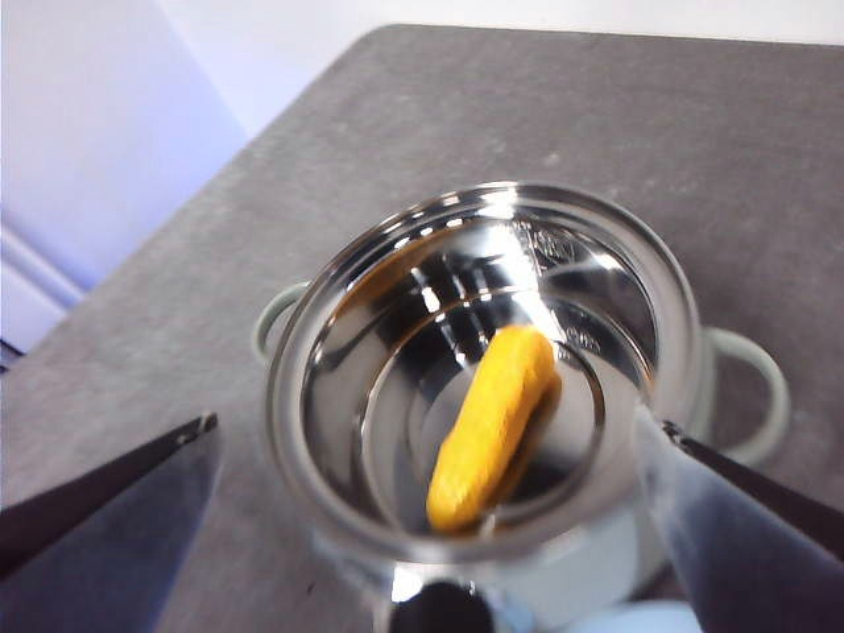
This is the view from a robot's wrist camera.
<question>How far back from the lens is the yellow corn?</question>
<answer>34.6 centimeters.</answer>
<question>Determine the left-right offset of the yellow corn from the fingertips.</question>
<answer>3.8 centimeters to the right.</answer>
